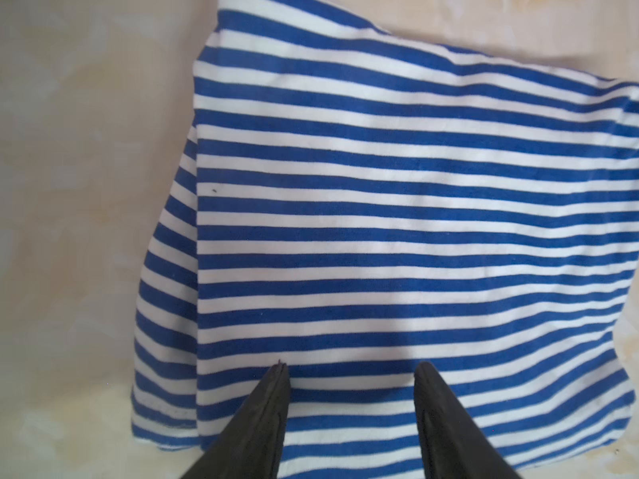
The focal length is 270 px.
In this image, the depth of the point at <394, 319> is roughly 4.1 inches.
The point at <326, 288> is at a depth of 4.0 inches.
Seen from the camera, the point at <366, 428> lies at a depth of 4.2 inches.
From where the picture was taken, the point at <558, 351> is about 4.4 inches away.
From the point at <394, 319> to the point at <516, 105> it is 3.7 inches.
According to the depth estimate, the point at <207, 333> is 3.9 inches from the camera.
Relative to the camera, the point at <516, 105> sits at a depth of 3.8 inches.
